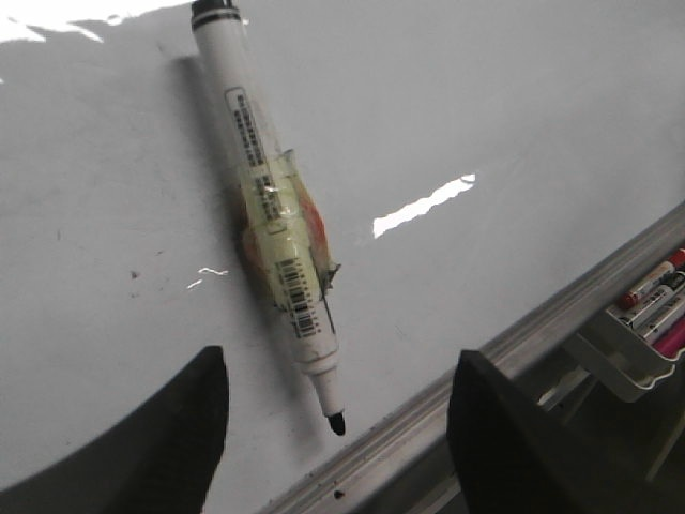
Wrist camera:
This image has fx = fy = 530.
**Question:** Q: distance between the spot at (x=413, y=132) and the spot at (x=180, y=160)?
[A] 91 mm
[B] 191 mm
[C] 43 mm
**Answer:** A

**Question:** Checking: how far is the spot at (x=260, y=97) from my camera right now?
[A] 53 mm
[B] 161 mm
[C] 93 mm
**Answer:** B

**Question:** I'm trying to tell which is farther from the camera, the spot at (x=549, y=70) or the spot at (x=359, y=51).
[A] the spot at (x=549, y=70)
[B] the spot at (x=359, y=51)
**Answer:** A

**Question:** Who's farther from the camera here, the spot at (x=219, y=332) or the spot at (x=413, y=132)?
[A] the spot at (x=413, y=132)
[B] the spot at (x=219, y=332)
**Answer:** A

